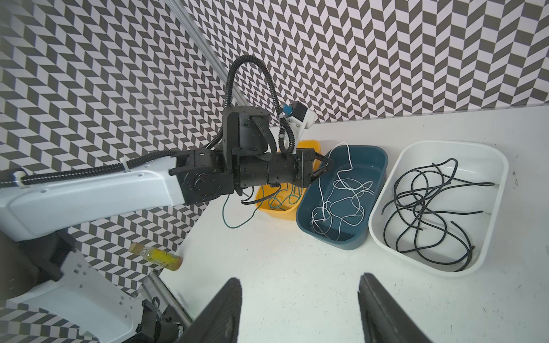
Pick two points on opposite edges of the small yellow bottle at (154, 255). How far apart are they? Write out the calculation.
True size ≈ 16.1 cm
Edges: (129, 247), (180, 265)
Size in the image = √((180 − 129)² + (265 − 247)²) = 54 px
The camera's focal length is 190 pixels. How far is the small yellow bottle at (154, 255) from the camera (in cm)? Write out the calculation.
Depth = focal length × true size / size in the image = 190 × 16.1 / 54 = 56.6 cm
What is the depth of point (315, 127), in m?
0.757
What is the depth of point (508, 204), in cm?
33.3
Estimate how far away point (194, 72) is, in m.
0.752
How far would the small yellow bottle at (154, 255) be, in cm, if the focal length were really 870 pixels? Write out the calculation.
Depth = focal length × true size / size in the image = 870 × 16.1 / 54 = 259.4 cm
